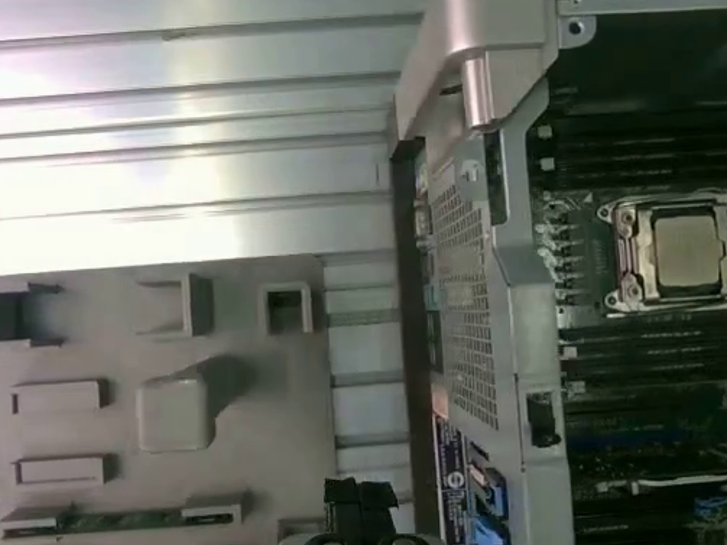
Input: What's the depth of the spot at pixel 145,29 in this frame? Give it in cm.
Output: 37.4cm
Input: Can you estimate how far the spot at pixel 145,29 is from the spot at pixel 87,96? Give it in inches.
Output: 2.3in
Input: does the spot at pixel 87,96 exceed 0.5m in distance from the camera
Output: no
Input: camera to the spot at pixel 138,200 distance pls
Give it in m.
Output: 0.366m
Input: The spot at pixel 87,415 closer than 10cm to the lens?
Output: no
